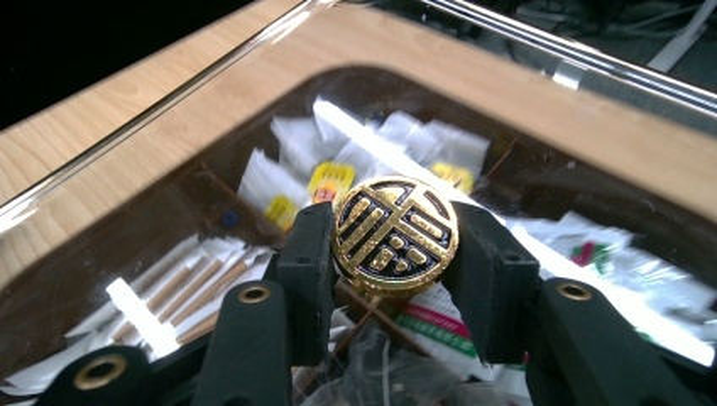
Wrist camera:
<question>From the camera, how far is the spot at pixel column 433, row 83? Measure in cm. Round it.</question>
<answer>roughly 33 centimeters</answer>
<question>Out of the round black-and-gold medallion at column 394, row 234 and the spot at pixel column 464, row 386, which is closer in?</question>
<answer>the round black-and-gold medallion at column 394, row 234</answer>
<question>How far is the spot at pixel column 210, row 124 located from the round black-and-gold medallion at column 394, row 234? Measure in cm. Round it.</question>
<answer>roughly 27 centimeters</answer>
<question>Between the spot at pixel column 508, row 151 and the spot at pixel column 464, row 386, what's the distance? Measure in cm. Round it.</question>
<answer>roughly 13 centimeters</answer>
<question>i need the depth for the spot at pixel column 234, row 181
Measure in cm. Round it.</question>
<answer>roughly 22 centimeters</answer>
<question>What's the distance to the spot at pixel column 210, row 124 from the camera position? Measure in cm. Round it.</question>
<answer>roughly 31 centimeters</answer>
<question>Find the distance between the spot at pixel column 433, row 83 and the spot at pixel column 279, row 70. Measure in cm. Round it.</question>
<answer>roughly 15 centimeters</answer>
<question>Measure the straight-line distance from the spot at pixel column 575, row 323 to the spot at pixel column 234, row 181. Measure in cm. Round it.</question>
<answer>roughly 19 centimeters</answer>
